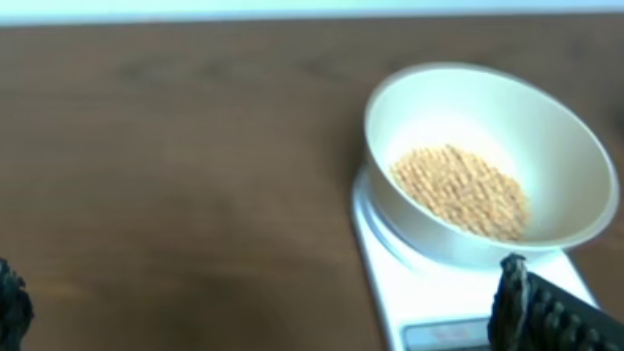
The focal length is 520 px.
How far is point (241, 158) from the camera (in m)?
0.456
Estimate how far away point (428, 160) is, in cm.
40.9
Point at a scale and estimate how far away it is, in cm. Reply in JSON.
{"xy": [434, 296], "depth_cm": 35.2}
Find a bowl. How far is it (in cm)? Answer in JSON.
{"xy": [461, 106], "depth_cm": 41.4}
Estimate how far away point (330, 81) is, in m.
0.544
